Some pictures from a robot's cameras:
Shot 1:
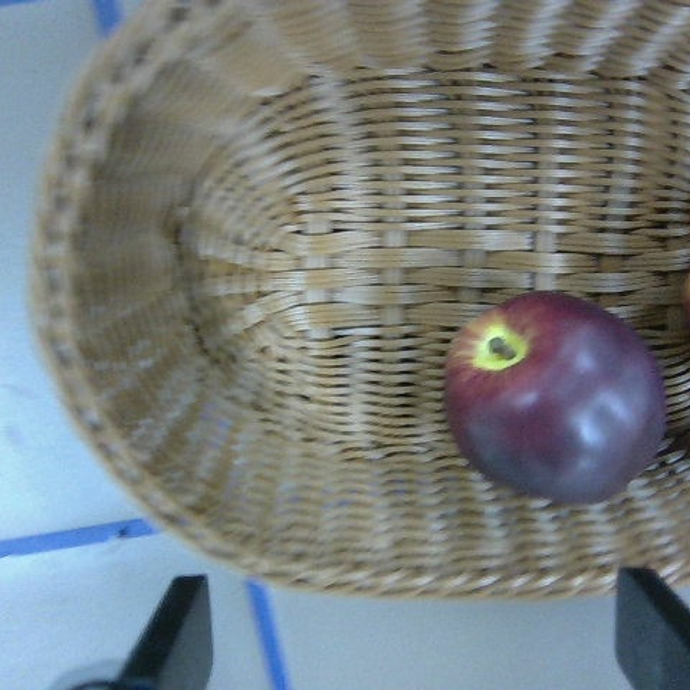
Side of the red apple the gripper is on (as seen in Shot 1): left
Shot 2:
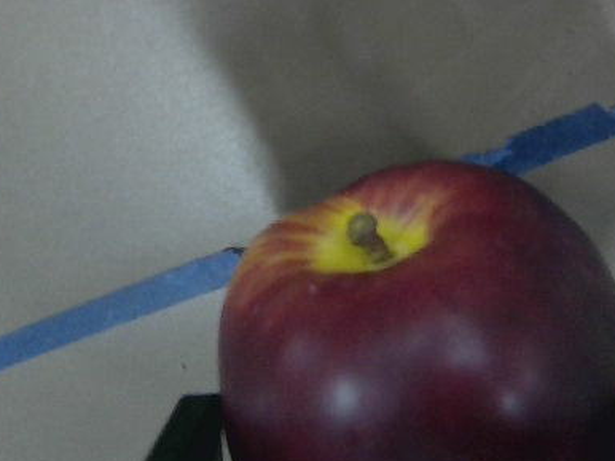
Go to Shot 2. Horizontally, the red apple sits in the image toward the right.
